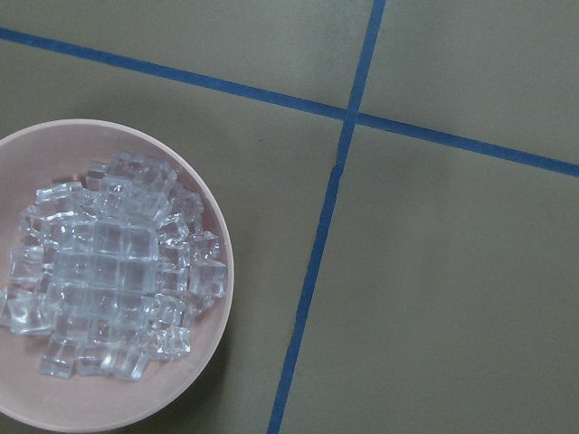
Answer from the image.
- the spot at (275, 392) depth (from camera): 36.3 centimetres.
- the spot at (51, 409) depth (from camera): 28.5 centimetres.
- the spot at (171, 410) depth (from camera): 36.5 centimetres.
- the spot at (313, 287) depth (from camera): 36.4 centimetres.
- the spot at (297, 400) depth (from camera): 36.3 centimetres.
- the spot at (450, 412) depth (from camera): 36.1 centimetres.
